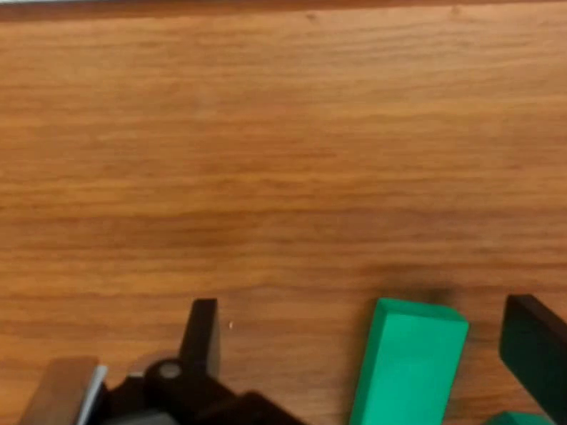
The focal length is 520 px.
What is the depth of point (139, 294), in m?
0.182
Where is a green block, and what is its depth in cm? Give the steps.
Pixel: (418, 331)
Edge pixels: (364, 360), (453, 380)
Apparent span = sqrt((453 - 364)^2 + (380 - 360)^2) = 91 px
Actual span ≈ 3.0 cm
Distance from the camera = focal length * actual span / apparent span = 520 * 3.0 / 91 = 17.1 cm
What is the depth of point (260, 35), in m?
0.160
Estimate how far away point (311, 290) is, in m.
0.184
